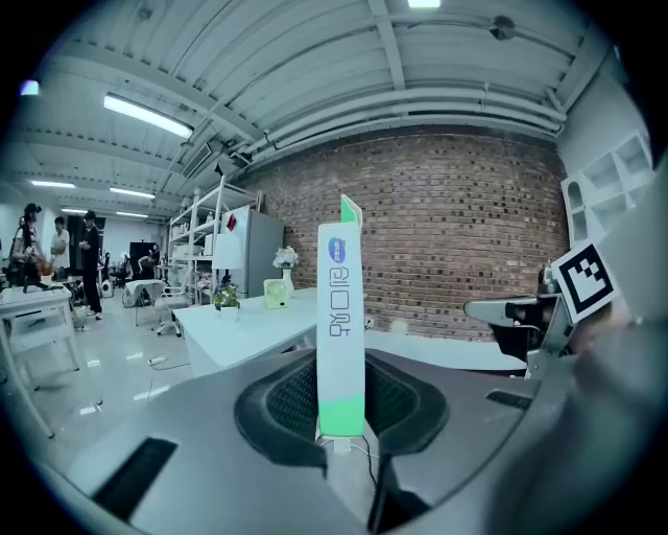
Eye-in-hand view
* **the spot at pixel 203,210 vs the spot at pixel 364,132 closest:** the spot at pixel 364,132
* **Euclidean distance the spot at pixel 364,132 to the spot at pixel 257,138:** 1.5 meters
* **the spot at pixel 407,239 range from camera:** 1.3 meters
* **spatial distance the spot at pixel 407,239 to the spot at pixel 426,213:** 0.3 meters
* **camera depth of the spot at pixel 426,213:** 1.3 meters
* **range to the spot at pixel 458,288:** 1.2 meters
